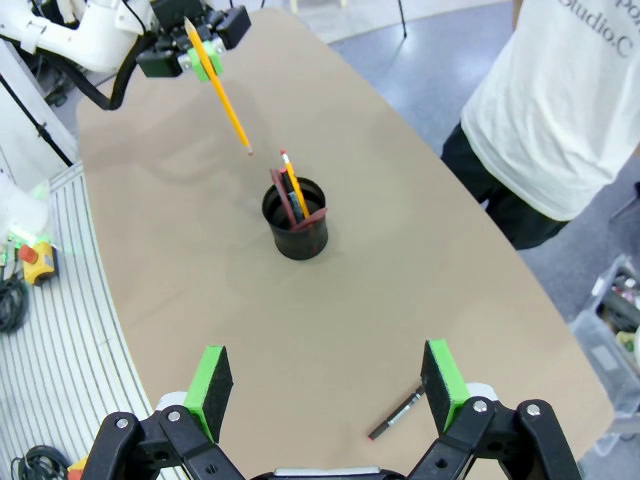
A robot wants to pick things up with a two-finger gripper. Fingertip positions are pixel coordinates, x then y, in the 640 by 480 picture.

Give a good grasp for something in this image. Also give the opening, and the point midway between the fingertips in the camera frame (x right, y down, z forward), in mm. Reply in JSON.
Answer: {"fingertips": [[268, 238], [332, 222]], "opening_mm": 87, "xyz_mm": [-25, -25, 474]}

